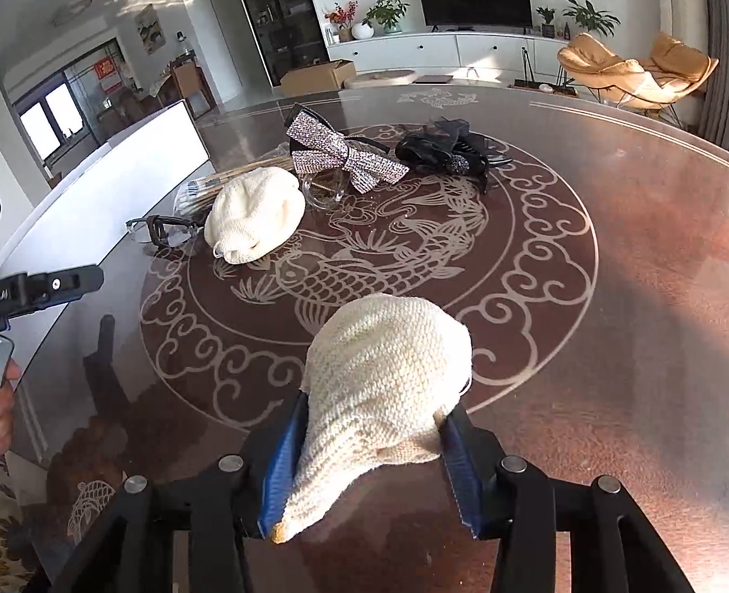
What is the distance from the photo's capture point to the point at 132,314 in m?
0.216

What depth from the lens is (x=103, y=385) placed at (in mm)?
175

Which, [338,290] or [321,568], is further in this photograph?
[338,290]

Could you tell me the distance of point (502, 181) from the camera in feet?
0.723

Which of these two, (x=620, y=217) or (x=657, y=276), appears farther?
(x=620, y=217)

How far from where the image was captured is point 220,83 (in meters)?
3.525

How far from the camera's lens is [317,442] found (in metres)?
0.091

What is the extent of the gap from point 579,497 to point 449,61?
2.837 m

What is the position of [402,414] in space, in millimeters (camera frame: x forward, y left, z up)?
(91, -11, -33)

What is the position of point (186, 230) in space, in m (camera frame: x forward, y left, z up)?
(0.274, 0.164, 0.062)

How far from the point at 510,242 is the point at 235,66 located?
496.5 cm

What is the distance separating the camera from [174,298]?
0.213 m

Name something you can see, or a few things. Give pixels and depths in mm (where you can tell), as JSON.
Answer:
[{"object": "cream knitted glove", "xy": [391, 365], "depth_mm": 97}, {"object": "black hair clip", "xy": [440, 151], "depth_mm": 213}, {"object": "round glass-topped table", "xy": [635, 268]}, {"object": "rhinestone bow", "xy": [337, 154], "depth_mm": 202}]

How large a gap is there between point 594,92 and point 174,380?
1.834 meters

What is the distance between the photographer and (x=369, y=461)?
9.1 cm

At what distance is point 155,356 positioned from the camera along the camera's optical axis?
18.0 centimetres

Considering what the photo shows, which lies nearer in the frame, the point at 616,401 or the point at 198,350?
the point at 616,401

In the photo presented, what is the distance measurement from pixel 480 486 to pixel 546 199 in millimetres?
200
